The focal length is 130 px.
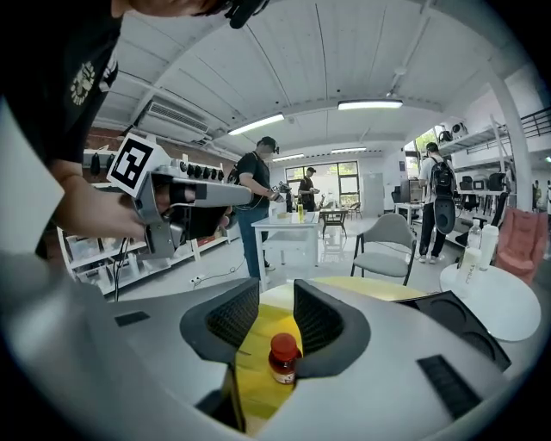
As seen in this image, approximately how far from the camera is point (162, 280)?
4.920 feet

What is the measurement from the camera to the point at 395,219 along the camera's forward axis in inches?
38.65

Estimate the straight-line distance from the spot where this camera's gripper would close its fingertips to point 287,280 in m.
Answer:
1.67

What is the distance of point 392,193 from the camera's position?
2.65 metres

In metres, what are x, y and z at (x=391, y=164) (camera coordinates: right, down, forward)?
(4.536, -2.082, 3.951)

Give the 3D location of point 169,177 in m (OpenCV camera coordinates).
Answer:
(-0.122, -0.045, 0.122)

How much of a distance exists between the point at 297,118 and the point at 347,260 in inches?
125.97

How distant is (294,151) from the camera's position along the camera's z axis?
435.7 cm

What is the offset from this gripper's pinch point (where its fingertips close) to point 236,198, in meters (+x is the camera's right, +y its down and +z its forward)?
(-0.045, -0.077, 0.059)

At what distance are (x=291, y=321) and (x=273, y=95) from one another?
290.4 centimetres

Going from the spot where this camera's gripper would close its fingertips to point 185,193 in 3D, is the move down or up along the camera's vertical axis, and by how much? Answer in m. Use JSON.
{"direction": "up", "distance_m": 0.081}

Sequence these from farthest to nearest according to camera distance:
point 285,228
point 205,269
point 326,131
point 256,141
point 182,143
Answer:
point 256,141
point 326,131
point 182,143
point 205,269
point 285,228

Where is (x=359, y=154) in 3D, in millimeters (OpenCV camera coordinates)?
(3419, -2559, 4541)

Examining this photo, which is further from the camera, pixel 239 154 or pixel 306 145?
pixel 239 154

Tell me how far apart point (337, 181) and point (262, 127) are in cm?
352.7

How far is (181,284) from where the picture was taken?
4.808 feet

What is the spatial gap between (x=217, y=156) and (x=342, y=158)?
4.66 m

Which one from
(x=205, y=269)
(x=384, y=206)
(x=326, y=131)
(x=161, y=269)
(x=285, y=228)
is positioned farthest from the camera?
(x=384, y=206)

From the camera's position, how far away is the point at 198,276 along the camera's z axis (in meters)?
1.63

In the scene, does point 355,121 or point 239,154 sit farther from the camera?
point 239,154

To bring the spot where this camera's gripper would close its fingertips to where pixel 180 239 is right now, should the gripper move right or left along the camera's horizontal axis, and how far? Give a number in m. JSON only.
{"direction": "left", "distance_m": 0.124}

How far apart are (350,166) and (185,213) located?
5.90m

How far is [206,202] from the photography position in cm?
14.6

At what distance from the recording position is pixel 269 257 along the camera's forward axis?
2219mm

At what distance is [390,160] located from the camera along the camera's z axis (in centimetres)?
394.8

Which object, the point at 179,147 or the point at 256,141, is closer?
the point at 179,147

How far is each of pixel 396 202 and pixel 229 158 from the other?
16.271ft
